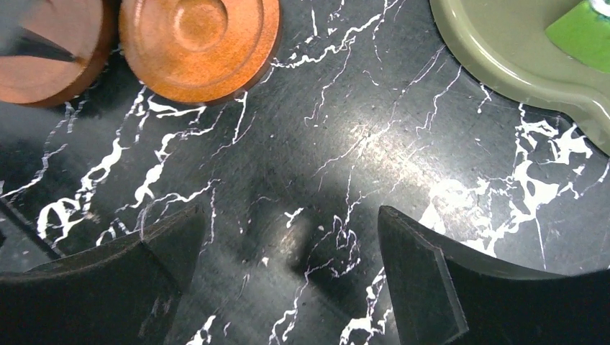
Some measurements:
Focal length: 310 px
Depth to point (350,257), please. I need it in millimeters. The depth of point (350,257) is 199 mm.
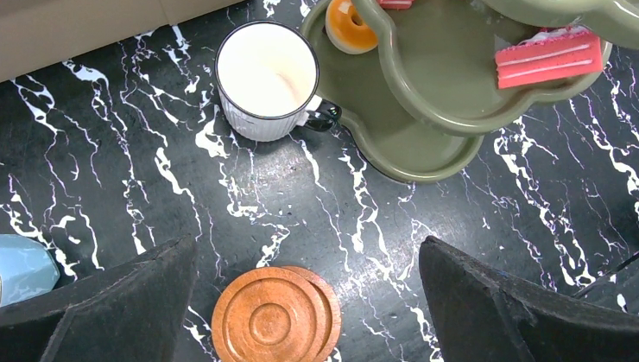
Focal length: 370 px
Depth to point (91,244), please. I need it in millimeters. The depth of point (91,244) is 361 mm.
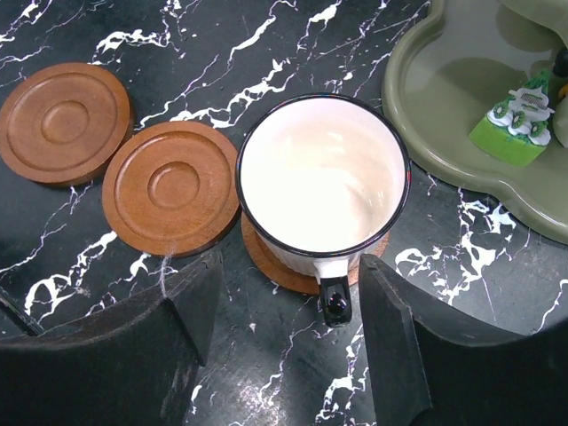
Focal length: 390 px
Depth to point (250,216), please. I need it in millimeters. The depth of point (250,216) is 187 mm.
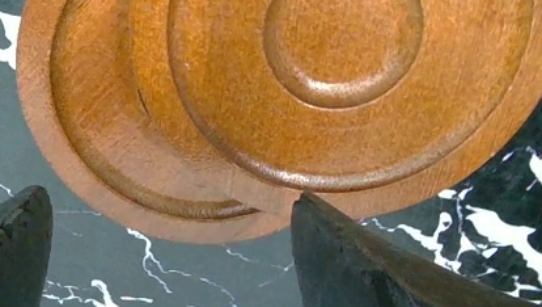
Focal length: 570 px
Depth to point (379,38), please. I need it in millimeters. The depth of point (379,38) is 156 mm.
